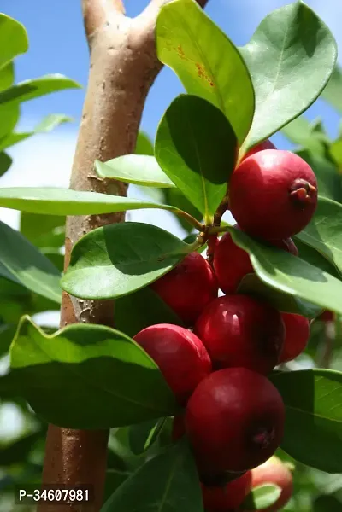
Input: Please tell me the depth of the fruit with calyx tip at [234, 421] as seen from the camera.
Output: The fruit with calyx tip at [234, 421] sits about 28.2 cm away.
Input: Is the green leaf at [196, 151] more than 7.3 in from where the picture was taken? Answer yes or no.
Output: yes
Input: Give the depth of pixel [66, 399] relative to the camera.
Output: I'd say 28.0 cm.
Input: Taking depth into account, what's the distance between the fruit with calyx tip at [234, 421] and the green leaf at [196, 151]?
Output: Somewhere around 8.4 cm.
